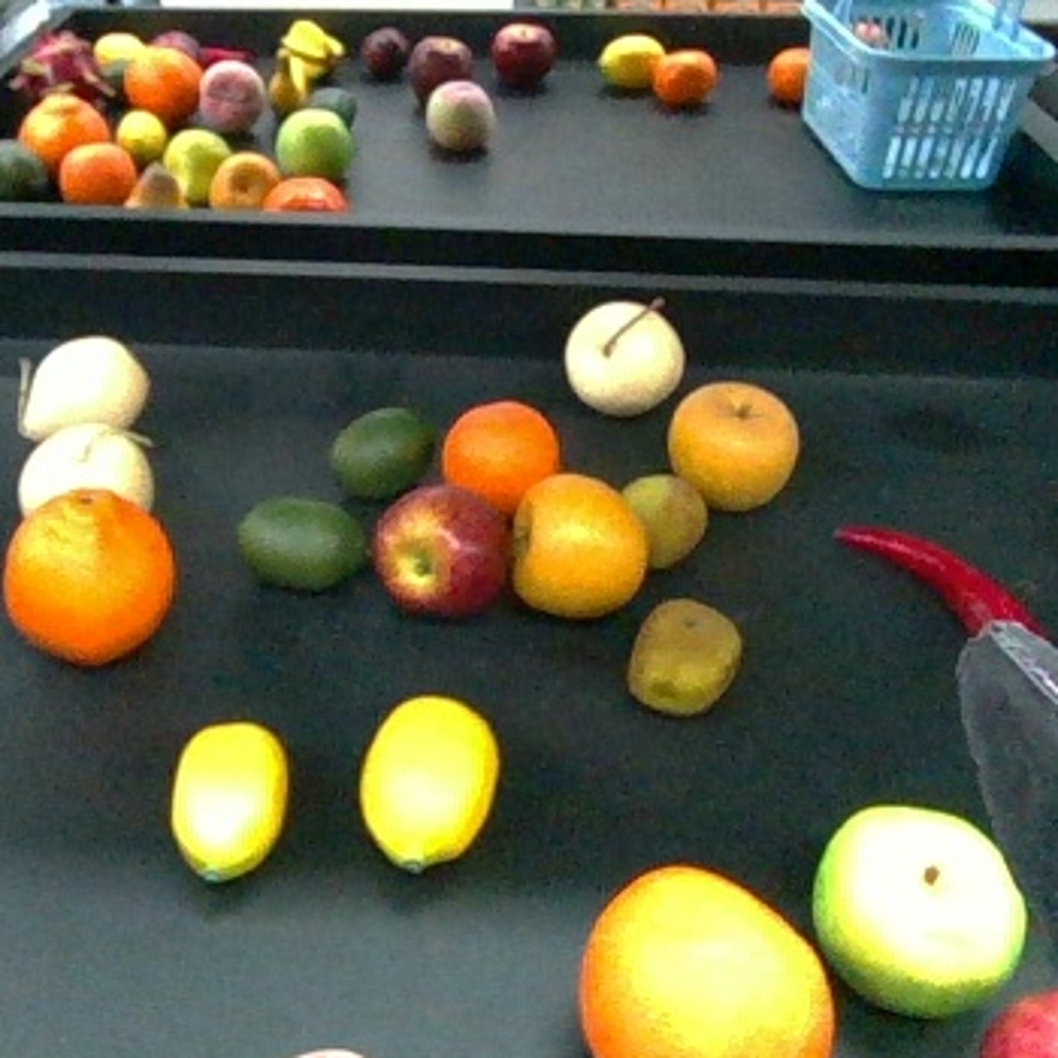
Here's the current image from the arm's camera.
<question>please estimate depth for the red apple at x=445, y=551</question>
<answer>Looks like 0.708 m.</answer>
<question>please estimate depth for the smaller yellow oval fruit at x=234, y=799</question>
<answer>Looks like 0.573 m.</answer>
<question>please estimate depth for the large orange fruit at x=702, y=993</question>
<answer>Looks like 0.450 m.</answer>
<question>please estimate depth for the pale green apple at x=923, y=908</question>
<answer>Looks like 0.501 m.</answer>
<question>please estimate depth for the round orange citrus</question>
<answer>Looks like 0.662 m.</answer>
